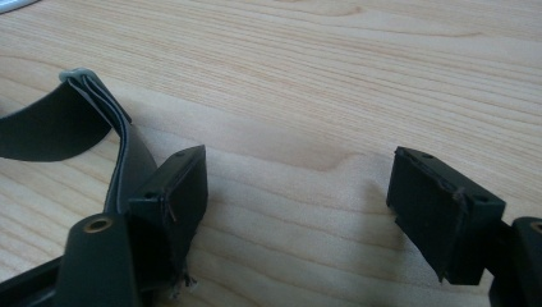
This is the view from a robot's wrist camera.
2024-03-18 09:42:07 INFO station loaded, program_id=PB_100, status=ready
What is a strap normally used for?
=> A strap is normally used to fasten, hold or carry things.
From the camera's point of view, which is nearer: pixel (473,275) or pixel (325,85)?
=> Pixel (473,275).
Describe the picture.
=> A dark, folded strap rests by the left finger of an open black gripper, above a pale wood-grain surface.
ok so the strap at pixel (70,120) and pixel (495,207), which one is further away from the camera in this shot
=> The strap at pixel (70,120).
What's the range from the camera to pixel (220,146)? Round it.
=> 0.12 m.
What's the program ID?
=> The program ID is PB_100.
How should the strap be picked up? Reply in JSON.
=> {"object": "strap", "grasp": "pinch the folded part between both fingers", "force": "gentle", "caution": "lift slowly so it doesn't snag on the gripper"}
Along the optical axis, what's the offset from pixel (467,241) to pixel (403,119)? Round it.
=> 0.06 m.
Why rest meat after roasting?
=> Resting lets the juices settle back into the meat, so less runs out when it's carved.
